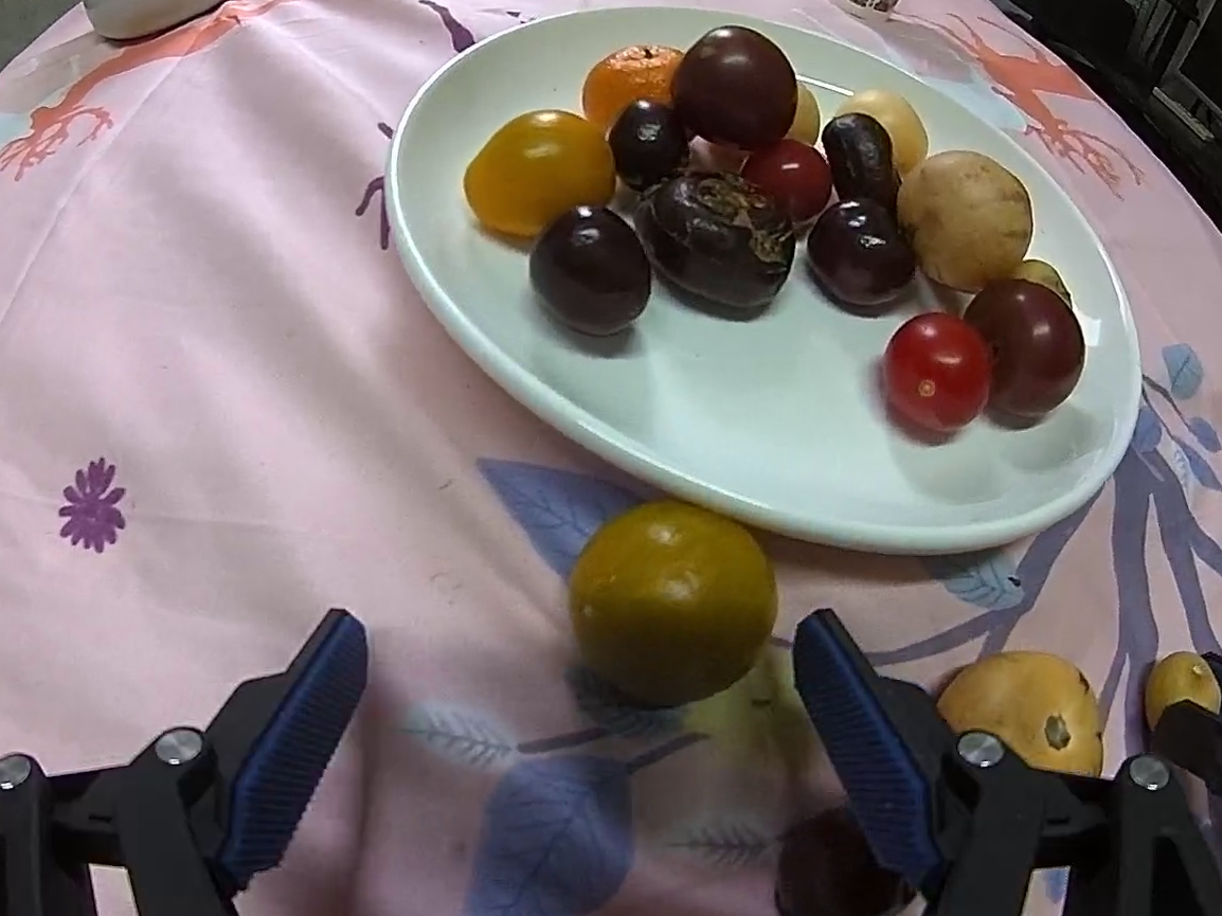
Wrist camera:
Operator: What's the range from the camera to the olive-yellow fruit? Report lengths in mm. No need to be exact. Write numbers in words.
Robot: One hundred nine millimetres.
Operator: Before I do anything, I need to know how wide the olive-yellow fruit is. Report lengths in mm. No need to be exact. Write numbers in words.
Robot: Thirty-nine millimetres.
